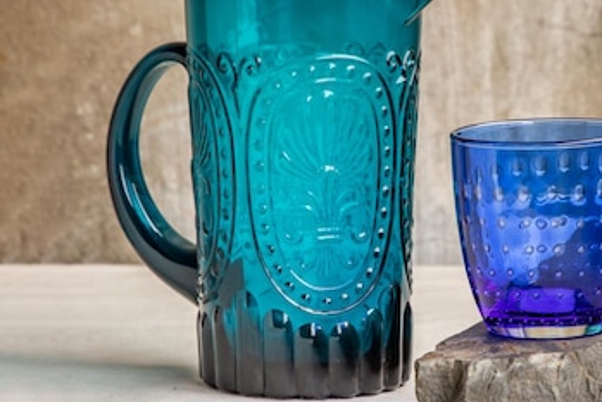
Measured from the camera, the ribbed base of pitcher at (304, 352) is 110.7cm away.
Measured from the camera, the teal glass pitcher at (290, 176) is 109.1cm away.
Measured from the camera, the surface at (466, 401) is 99.4cm away.
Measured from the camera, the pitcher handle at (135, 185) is 116.6cm away.
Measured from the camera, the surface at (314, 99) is 108.5cm away.
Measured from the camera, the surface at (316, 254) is 109.6cm away.
